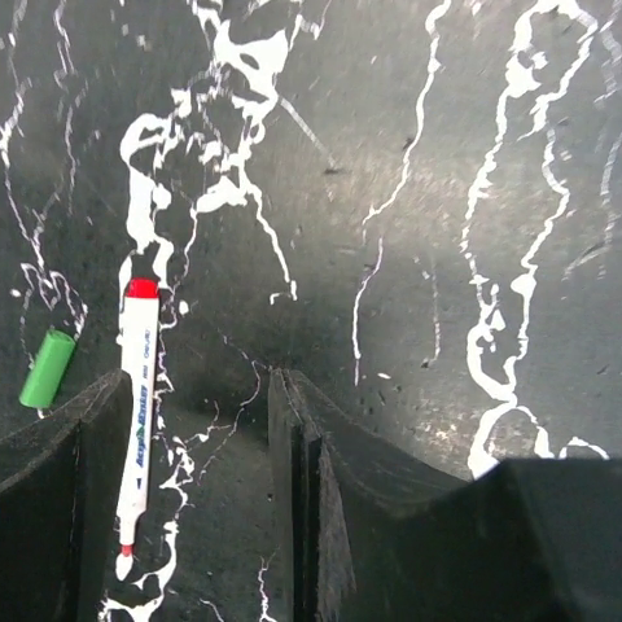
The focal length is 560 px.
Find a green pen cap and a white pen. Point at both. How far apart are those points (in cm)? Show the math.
Green pen cap: pixel (56, 353), depth ≈ 22.2 cm
White pen: pixel (139, 327), depth ≈ 21.3 cm
Gap across the image ≈ 3.6 cm
Depth gap = 22.2 - 21.3 = 0.9 cm
Distance = √(gap across the image² + depth gap²) = √(3.6² + 0.9²) = 3.7 cm
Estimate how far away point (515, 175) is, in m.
0.192
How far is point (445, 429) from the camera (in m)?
0.203
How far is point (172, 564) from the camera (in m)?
0.229
